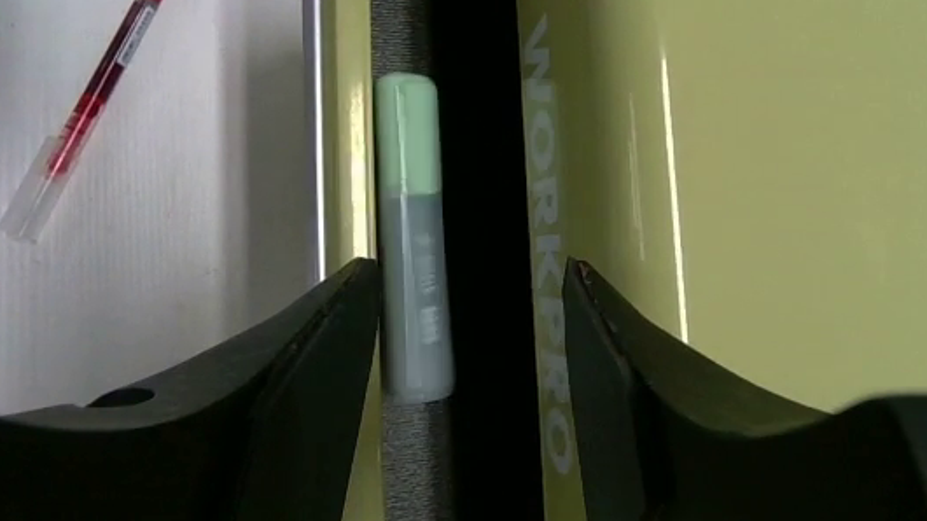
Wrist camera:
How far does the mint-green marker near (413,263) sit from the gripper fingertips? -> around 8.8 cm
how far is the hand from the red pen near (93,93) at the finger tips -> around 23.5 cm
